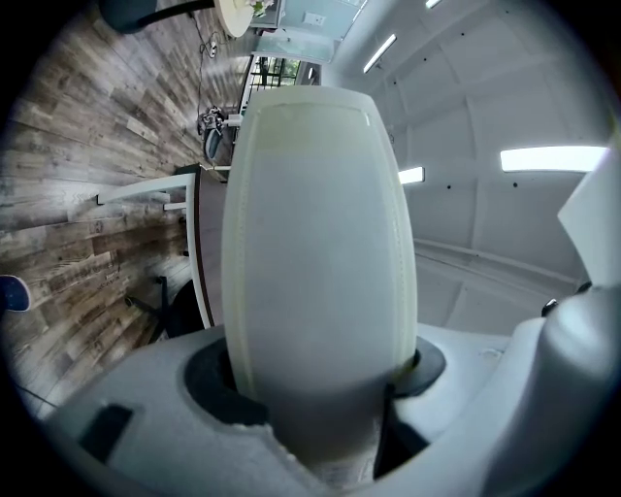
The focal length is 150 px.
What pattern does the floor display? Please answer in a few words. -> Wood-grain planks
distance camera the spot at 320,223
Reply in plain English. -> 6.0 cm or so.
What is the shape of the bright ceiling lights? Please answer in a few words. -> Long and rectangular
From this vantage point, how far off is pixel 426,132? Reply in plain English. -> Roughly 207.5 cm.
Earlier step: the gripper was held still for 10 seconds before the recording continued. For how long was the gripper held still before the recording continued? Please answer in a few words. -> 10 seconds
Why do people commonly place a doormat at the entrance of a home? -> A doormat allows people to wipe dirt and moisture from their shoes before they enter.
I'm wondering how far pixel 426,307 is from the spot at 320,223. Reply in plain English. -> Straight line: 317.6 cm.
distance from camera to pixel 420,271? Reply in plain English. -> Estimated at 241.5 cm.
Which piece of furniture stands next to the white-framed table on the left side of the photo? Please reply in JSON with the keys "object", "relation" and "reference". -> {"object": "black chair", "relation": "next to", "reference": "white-framed table"}
